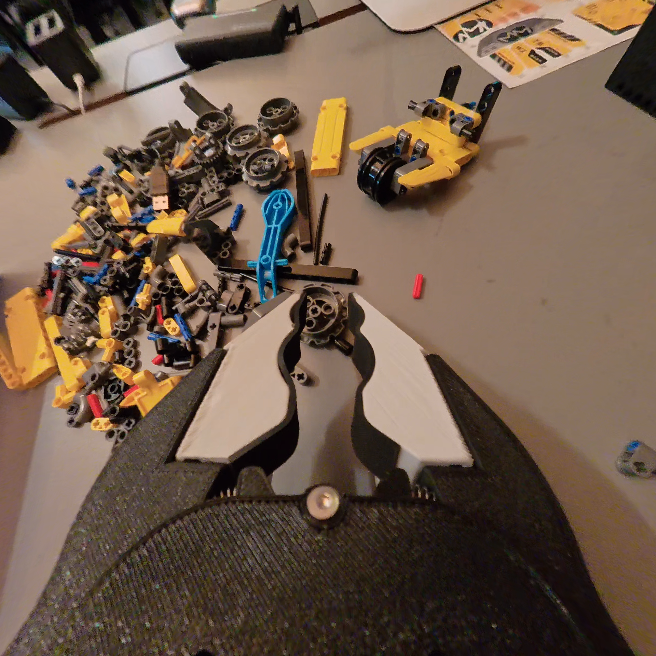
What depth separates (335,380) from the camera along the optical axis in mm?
161

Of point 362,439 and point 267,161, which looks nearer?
point 362,439

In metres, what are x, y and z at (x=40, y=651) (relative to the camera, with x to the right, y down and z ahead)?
(-0.041, 0.046, 0.039)

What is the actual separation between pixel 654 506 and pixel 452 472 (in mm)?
129

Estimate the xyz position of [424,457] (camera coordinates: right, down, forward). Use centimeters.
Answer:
(2.2, 3.0, 6.4)

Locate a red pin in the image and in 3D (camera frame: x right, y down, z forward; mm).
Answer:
[418,285], at (56, -26, 169)

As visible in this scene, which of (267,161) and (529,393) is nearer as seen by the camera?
(529,393)

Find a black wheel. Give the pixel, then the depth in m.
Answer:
(380, 177), 0.179 m

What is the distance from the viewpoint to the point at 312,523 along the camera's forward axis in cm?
4.9

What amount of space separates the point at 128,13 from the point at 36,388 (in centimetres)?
199.8

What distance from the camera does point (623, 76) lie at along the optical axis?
0.195 m

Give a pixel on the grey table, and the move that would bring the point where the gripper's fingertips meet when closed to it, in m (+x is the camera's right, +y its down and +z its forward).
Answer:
(497, 319), offset (0.097, 0.010, 0.005)

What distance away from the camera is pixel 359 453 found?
0.077 metres

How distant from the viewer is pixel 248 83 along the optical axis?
300 millimetres

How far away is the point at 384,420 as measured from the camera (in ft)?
0.237

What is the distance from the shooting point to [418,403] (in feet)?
0.253

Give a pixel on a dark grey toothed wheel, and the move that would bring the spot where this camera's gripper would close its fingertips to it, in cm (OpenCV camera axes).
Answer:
[321,317], offset (-0.4, 0.8, 1.5)

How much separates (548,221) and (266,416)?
208 mm

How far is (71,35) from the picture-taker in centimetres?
33.2

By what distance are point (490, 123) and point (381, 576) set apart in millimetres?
289
